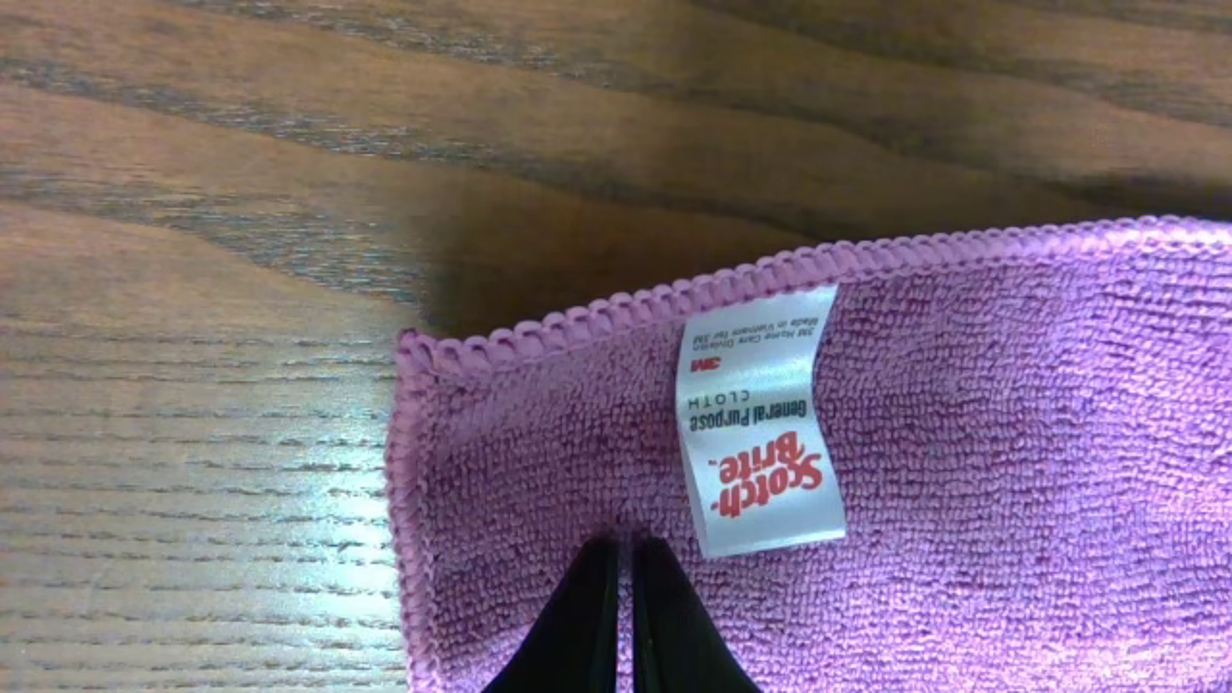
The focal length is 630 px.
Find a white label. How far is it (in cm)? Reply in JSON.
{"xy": [759, 472], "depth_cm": 8.9}
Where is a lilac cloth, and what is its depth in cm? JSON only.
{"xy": [1025, 359], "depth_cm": 9.2}
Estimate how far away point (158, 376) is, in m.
0.09
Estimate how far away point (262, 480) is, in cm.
9.1
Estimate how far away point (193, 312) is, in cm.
8.6
